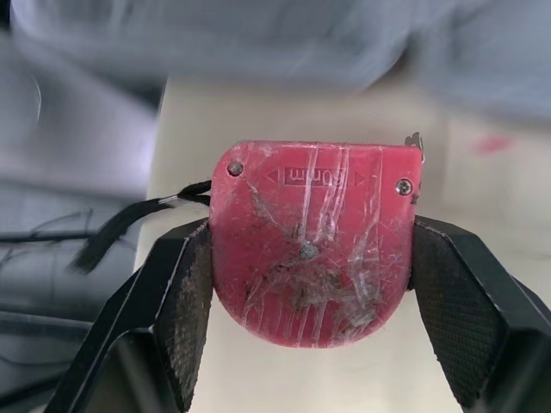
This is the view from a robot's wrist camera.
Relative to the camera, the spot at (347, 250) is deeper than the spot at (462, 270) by 2.0 centimetres.
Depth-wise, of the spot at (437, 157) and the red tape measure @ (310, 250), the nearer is the red tape measure @ (310, 250).
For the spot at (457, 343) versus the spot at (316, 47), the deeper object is the spot at (316, 47).
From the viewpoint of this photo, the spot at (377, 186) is 8.6 centimetres away.
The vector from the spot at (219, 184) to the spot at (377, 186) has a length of 4.1 centimetres.
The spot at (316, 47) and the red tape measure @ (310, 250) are 6.3 centimetres apart.
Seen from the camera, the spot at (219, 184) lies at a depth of 8.9 centimetres.
